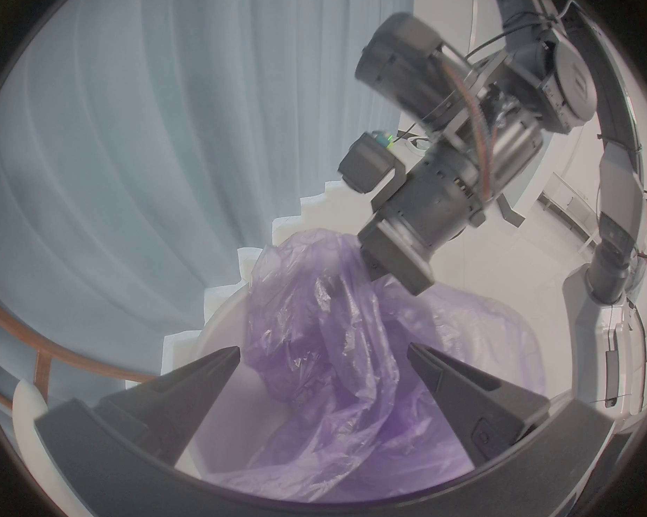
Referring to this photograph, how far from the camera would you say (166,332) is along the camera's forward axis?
15.98 inches

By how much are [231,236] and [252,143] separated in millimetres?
293

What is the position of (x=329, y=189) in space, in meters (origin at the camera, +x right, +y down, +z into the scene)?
(0.031, -0.364, 0.919)

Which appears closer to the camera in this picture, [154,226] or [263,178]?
[154,226]

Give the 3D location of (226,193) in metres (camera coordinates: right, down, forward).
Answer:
(-0.257, -0.174, 0.432)

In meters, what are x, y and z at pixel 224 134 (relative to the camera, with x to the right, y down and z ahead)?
(-0.219, -0.276, 0.323)

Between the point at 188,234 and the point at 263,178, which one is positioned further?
the point at 263,178

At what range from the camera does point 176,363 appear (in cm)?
39.6

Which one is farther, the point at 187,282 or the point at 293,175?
the point at 293,175

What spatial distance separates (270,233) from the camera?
0.61m

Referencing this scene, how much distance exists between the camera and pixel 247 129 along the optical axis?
0.34 metres

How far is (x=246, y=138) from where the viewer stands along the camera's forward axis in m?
0.35

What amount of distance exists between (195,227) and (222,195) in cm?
13.1

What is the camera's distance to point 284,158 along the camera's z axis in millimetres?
542

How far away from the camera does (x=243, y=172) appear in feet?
1.33

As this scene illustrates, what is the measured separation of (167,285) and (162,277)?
25 millimetres

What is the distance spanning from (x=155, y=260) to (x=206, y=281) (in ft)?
0.62

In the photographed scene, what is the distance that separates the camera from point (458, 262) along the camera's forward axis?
25.99 inches

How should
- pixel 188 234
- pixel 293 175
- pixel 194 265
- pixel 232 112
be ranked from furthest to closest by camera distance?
1. pixel 293 175
2. pixel 194 265
3. pixel 188 234
4. pixel 232 112

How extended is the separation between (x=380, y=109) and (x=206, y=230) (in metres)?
1.36

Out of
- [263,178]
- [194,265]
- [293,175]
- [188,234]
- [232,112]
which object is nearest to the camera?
[232,112]

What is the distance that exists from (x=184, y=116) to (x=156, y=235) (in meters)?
0.27

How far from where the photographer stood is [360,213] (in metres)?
0.81
